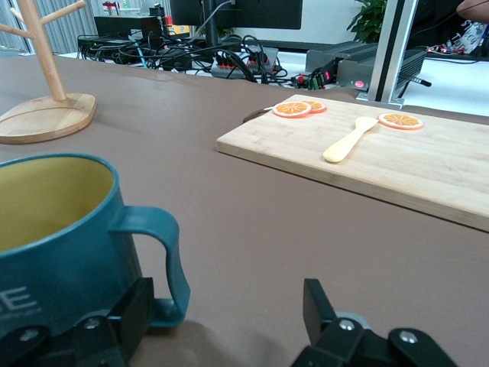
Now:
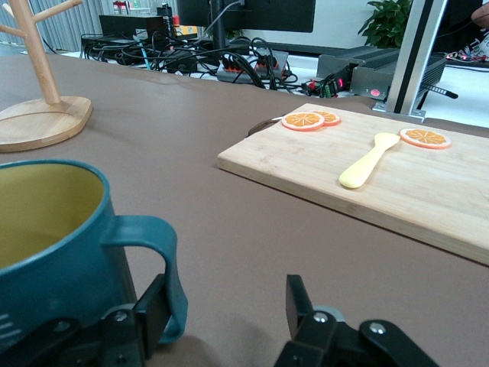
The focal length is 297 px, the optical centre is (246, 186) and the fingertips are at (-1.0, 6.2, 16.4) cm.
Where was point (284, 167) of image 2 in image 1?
[275, 148]
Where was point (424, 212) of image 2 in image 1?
[394, 179]
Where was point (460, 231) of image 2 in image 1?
[423, 192]
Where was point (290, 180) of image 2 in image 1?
[281, 157]
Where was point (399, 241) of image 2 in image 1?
[373, 204]
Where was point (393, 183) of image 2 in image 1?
[370, 157]
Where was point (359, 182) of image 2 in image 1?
[340, 157]
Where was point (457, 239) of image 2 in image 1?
[420, 199]
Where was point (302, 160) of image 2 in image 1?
[291, 141]
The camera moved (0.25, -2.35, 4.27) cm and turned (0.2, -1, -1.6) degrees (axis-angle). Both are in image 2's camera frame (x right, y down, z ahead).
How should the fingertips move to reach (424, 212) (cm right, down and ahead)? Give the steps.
In image 1: (394, 179)
Lens distortion: small
With the camera's turn undone = (394, 179) rotated by (-0.2, 1, 1.6) degrees = (401, 184)
Shift in y = 184 - 212 = -28 px
Pixels from centre = 184 - 186 = -2 px
Depth = (focal length × move down - pixels from centre × move ahead) / shift = (297 × (-2.35) - (-2) × 4.27) / (-28) = (-697.95 - (-8.54)) / (-28) = -689.41 / (-28) = 24.6 cm
Right of the camera ≈ 14.9 cm
Down from the camera ≈ 2.1 cm
From the fingertips = (right, down, depth) - fingertips = (14.9, 2.1, 24.6) - (-1.0, 6.2, 16.4) = (15.9, -4.1, 8.2) cm
Would the fingertips close on that exact spot? no
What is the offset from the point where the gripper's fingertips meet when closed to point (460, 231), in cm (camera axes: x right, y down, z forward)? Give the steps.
In image 1: (423, 192)
Lens distortion: small
With the camera's turn undone = (423, 192) rotated by (-0.2, 1, 1.6) degrees = (430, 198)
Shift in y = 198 - 231 = -33 px
Pixels from centre = 198 - 186 = 12 px
Depth = (focal length × move down - pixels from centre × move ahead) / shift = (297 × (-2.35) - 12 × 4.27) / (-33) = (-697.95 - 51.24) / (-33) = -749.19 / (-33) = 22.7 cm
Right of the camera = (x - centre x) × depth / focal length = (460 - 246) × 22.7 / 297 = 16.4 cm
Down from the camera = (y - centre y) × depth / focal length = (231 - 186) × 22.7 / 297 = 3.4 cm
From the fingertips = (right, down, depth) - fingertips = (16.4, 3.4, 22.7) - (-1.0, 6.2, 16.4) = (17.4, -2.8, 6.3) cm
Would the fingertips close on that exact spot? no
